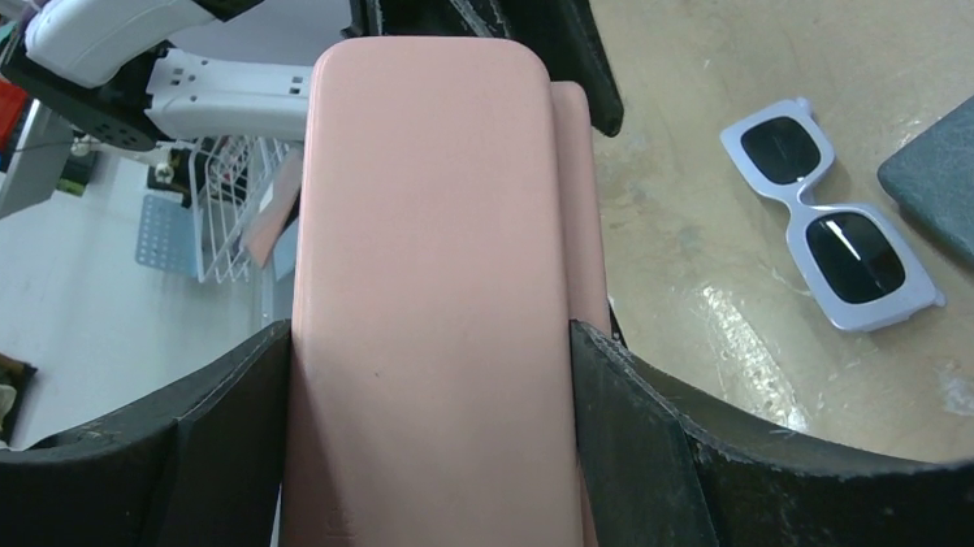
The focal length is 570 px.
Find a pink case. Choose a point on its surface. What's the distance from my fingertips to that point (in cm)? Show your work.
Where the fingertips would meet: at (431, 362), depth ~ 14.8 cm
Pink case: at (436, 177), depth ~ 14.8 cm
Ahead = object depth - fingertip depth = 14.8 - 14.8 = 0.0 cm
Right of the fingertips ~ 0.1 cm
Down from the fingertips ~ -4.8 cm
Straight-line distance = sqrt(ahead**2 + right**2 + down**2) = sqrt(0.0**2 + 0.1**2 + (-4.8)**2) = 4.8 cm
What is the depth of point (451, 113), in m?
0.154
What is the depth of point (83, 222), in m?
2.547
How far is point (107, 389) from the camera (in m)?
2.176
